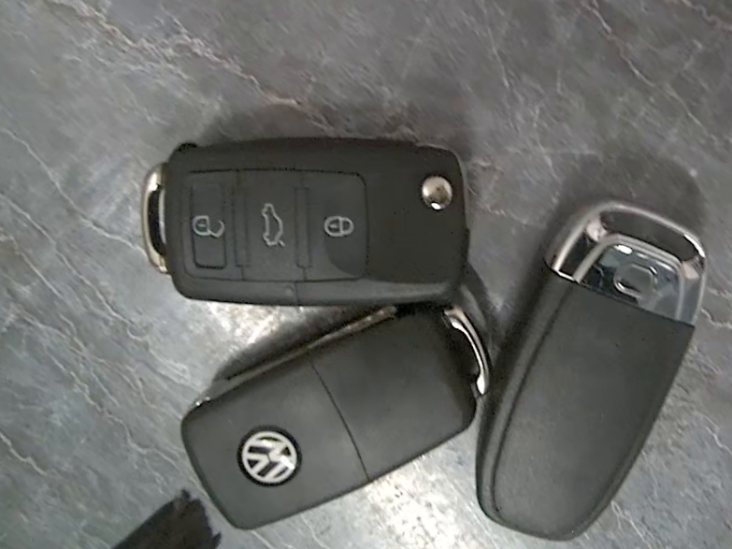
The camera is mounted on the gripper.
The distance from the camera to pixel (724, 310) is 14.4 cm.
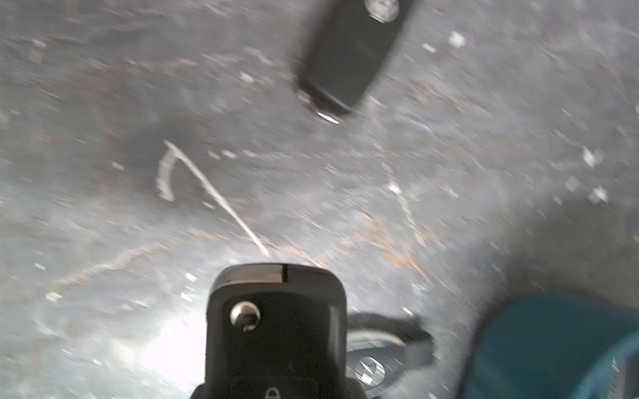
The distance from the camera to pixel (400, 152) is 18.6 cm.
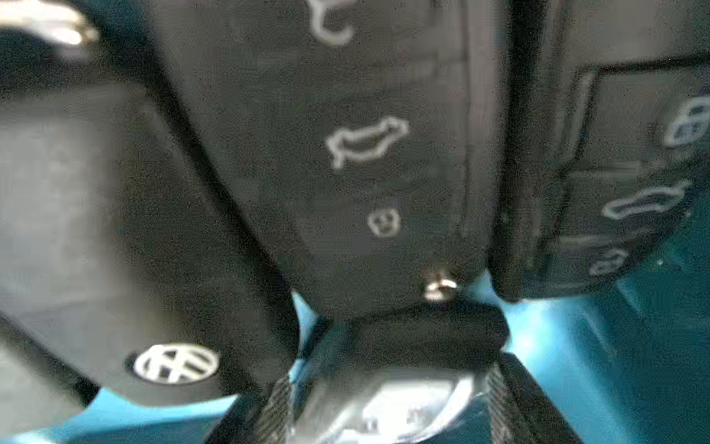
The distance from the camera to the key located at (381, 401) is 7.5 cm.
